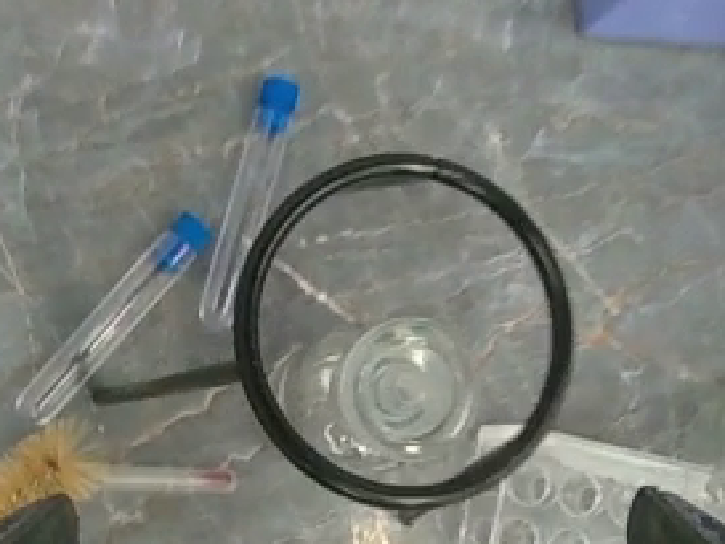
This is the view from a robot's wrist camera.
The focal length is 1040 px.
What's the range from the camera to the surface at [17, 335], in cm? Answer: 33.2 cm
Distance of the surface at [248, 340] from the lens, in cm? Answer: 23.0 cm
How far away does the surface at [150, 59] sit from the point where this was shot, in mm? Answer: 359 mm
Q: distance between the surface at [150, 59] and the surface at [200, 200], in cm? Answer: 5.0 cm
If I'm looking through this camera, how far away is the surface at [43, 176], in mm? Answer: 342 mm
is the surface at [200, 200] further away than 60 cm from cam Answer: nope
